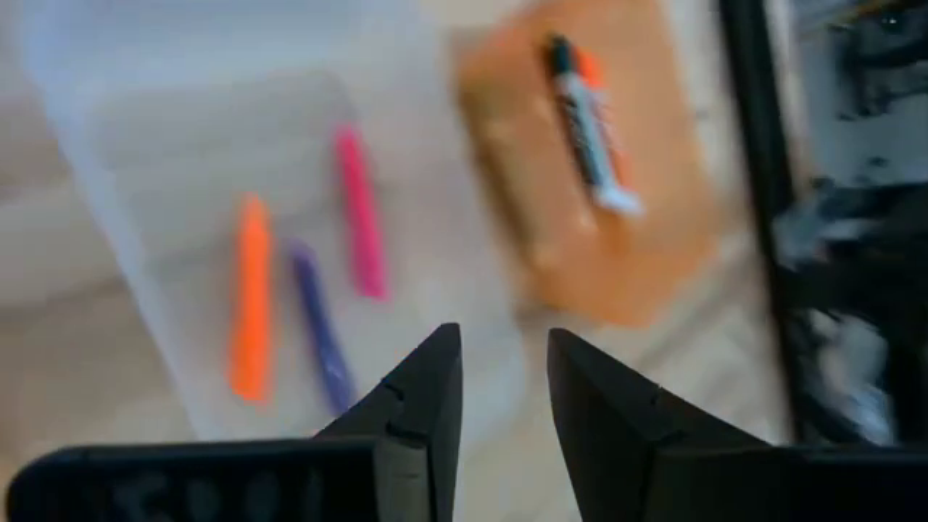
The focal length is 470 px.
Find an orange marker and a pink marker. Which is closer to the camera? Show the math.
Orange marker: pixel (250, 371), depth ≈ 20.5 cm
Pink marker: pixel (363, 212), depth ≈ 23.7 cm
Depths: 20.5 < 23.7
Closer to the camera: orange marker
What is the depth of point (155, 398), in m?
0.188
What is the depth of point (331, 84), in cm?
23.1
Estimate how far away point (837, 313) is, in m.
0.483
